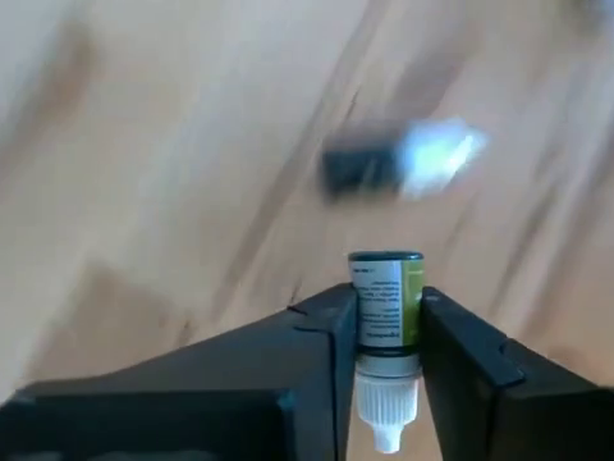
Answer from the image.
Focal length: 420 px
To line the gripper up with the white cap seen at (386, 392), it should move 2 mm left and 13 mm down.
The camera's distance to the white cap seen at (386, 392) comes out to 96 mm.
